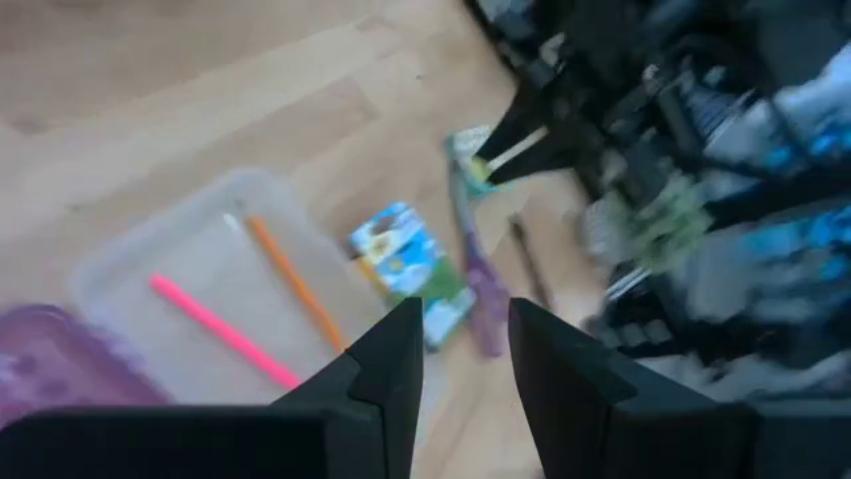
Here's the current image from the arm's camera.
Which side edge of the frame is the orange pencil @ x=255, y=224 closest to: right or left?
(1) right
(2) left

(2)

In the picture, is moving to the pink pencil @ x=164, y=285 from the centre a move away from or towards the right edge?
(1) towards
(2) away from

(2)

